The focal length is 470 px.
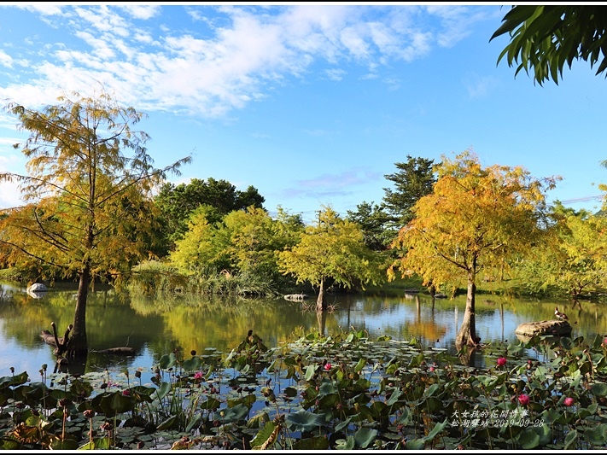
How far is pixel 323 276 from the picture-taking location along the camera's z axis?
52.0 ft

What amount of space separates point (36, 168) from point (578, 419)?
25.0 feet

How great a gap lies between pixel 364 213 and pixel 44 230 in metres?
26.0

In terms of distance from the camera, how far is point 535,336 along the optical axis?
6.68m

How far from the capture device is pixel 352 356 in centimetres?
664

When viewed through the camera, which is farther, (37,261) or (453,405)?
(37,261)

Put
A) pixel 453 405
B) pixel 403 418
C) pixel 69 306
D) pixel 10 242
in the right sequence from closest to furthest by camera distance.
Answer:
1. pixel 403 418
2. pixel 453 405
3. pixel 10 242
4. pixel 69 306

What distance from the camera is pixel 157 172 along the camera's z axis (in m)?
7.95

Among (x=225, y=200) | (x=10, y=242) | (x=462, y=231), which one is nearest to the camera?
(x=10, y=242)

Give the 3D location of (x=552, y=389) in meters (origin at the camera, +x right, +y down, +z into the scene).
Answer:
(2.28, 1.48, 4.33)

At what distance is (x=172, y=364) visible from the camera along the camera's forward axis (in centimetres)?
476

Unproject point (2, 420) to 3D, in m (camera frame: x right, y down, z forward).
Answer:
(-2.38, 1.53, 3.75)

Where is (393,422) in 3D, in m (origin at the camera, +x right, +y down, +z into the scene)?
(0.71, 1.55, 3.77)

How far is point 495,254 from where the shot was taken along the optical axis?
8498 millimetres

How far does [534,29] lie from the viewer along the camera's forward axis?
2.25 meters

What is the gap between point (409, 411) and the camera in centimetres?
330

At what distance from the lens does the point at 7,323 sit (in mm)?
10064

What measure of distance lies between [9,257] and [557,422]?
7.35 m

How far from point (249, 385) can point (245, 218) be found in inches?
658

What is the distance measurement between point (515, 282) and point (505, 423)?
70.8 ft

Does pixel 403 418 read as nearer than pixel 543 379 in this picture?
Yes

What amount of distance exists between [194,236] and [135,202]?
567 inches

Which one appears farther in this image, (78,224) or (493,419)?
(78,224)
